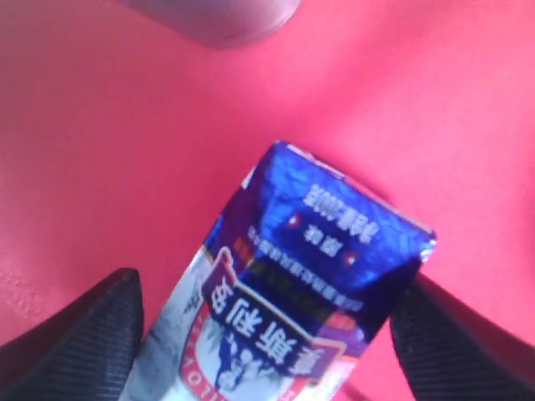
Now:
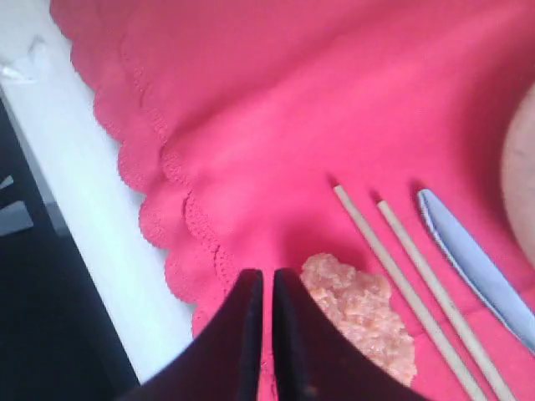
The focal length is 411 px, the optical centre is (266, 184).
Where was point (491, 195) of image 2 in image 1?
out of view
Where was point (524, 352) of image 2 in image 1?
out of view
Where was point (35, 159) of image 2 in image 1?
out of view
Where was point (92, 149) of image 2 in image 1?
out of view
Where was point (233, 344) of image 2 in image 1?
on the gripper
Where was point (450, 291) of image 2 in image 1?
out of view
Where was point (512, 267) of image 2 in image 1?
out of view
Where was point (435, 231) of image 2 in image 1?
out of view
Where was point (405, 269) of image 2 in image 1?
out of view
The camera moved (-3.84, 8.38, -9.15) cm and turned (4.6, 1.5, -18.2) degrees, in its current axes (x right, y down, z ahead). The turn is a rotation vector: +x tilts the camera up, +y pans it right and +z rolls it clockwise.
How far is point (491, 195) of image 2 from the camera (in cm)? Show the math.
In image 1: out of view, so can't triangulate
Depth ≈ 21.5 cm
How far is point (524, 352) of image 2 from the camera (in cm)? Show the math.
In image 1: out of view, so can't triangulate
Depth ≈ 20.4 cm
